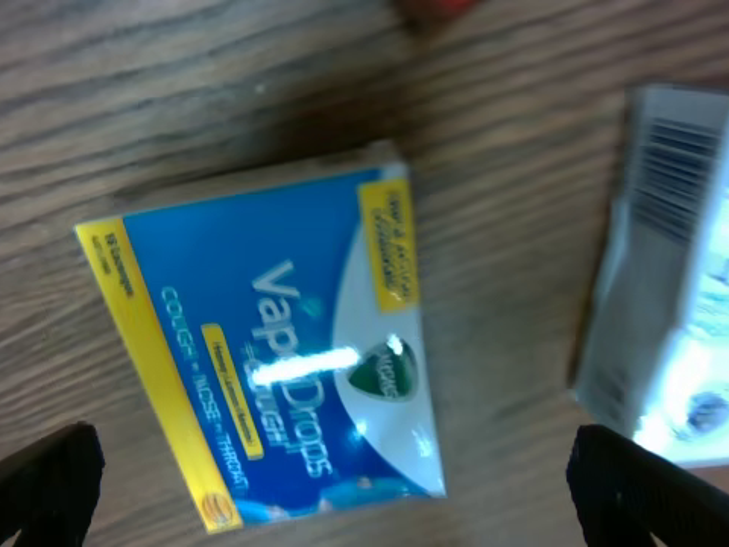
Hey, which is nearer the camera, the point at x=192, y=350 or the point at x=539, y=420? the point at x=192, y=350
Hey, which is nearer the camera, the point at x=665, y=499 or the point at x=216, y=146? the point at x=665, y=499
